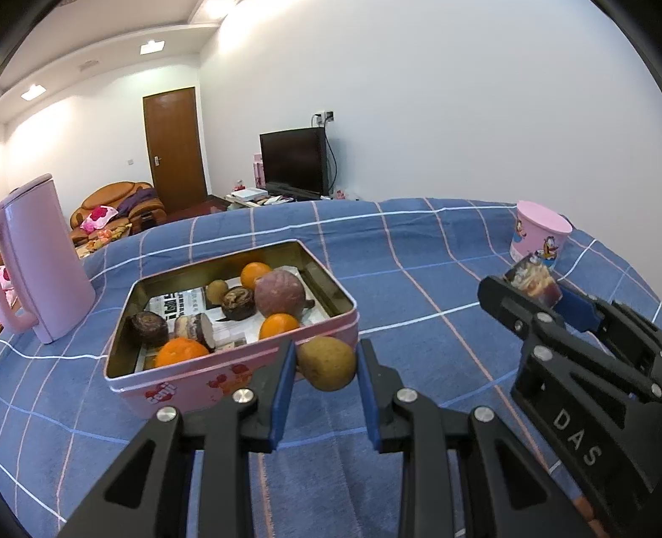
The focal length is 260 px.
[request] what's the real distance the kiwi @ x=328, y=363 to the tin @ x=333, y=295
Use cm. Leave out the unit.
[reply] 12.1
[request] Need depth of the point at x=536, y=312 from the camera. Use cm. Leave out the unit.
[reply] 8.5
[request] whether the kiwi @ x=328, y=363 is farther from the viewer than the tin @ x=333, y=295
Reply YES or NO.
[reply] NO
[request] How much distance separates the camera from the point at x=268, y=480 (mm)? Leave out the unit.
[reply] 110
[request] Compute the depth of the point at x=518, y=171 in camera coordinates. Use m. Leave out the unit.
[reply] 0.795
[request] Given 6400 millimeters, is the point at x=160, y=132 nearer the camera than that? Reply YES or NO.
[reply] YES
